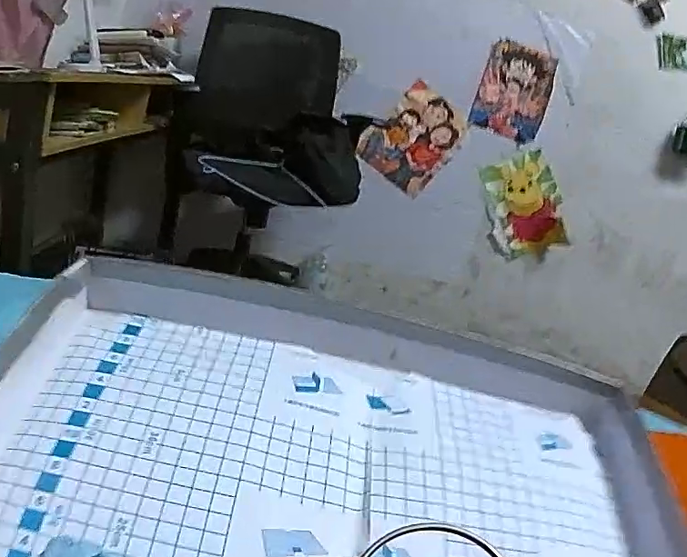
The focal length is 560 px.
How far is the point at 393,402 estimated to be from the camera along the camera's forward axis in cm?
30.0

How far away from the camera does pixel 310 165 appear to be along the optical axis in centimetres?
147.9

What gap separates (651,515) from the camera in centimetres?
25.3

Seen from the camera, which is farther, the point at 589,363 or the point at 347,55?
the point at 589,363

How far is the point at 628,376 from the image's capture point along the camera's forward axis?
2.189 metres

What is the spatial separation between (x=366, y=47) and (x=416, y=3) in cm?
24.4

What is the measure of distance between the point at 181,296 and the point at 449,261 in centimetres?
182.8

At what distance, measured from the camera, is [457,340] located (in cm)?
32.3

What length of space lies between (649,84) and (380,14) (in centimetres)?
101.0

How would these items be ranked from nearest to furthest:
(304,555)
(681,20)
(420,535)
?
(304,555) < (420,535) < (681,20)

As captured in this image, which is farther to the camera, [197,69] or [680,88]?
[680,88]

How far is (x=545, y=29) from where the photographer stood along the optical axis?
180.6 centimetres

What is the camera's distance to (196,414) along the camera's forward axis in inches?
10.12

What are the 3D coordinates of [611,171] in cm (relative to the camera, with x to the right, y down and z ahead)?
(99.1, -46.4, 194.9)

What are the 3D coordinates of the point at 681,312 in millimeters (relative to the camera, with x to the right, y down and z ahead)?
(1435, 54, 2096)

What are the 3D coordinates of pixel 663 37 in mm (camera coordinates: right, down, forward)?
(1183, -1027, 1777)

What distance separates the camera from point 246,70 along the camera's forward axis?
1636mm

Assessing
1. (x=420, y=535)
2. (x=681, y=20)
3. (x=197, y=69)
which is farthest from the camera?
(x=681, y=20)

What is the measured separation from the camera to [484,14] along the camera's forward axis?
180.4 centimetres

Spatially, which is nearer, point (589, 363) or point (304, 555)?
point (304, 555)

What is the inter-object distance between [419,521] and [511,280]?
6.408ft

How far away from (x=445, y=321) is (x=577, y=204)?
69.1 centimetres

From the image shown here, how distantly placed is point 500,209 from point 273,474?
6.256 feet
